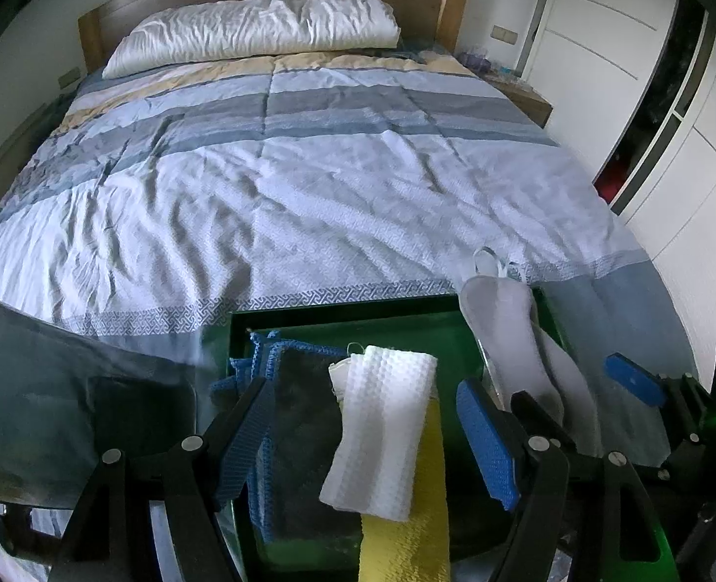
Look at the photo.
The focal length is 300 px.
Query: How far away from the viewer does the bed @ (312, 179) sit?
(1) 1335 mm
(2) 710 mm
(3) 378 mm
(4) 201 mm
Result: 3
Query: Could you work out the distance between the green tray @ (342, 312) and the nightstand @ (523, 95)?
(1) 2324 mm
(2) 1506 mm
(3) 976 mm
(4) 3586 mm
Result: 2
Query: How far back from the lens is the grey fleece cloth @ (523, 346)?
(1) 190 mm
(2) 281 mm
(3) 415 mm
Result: 1
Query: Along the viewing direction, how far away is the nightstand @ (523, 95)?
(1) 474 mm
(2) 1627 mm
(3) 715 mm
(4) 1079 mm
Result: 4
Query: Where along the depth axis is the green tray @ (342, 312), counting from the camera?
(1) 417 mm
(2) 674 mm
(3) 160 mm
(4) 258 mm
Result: 4
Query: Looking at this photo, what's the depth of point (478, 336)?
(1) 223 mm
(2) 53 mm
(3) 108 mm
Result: 1
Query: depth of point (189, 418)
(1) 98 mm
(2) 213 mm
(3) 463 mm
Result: 2
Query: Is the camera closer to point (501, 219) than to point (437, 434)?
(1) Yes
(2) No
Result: 2
